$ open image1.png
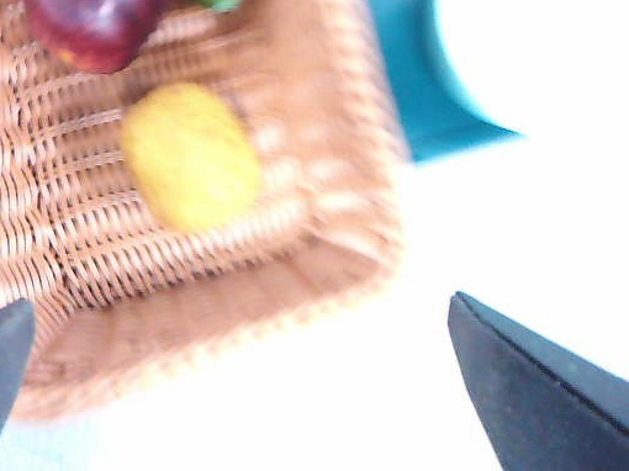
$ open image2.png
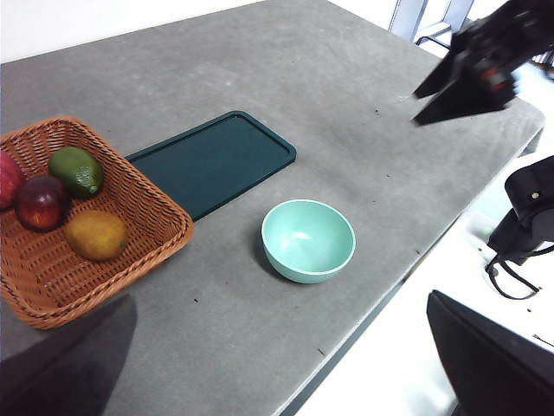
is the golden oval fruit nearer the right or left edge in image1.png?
Left
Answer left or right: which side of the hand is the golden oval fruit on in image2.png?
Left
